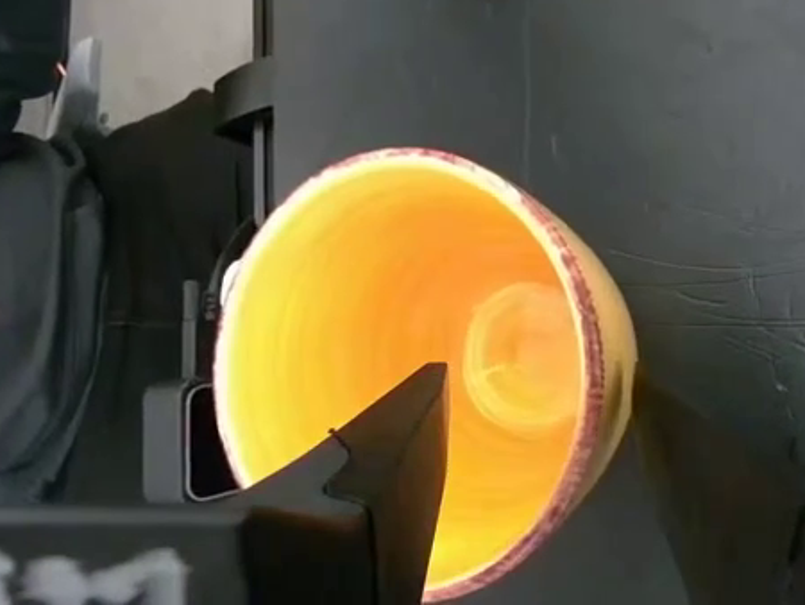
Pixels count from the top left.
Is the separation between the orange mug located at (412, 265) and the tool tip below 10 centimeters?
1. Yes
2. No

1

